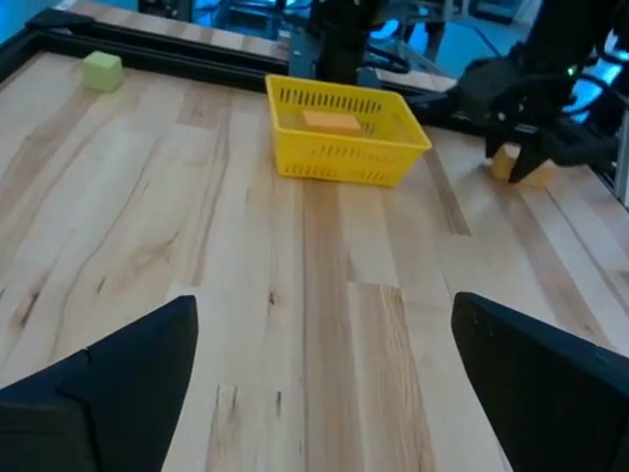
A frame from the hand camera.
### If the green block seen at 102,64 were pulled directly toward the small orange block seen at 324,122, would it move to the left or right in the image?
Right

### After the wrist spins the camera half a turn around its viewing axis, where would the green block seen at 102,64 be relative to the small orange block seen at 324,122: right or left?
Right

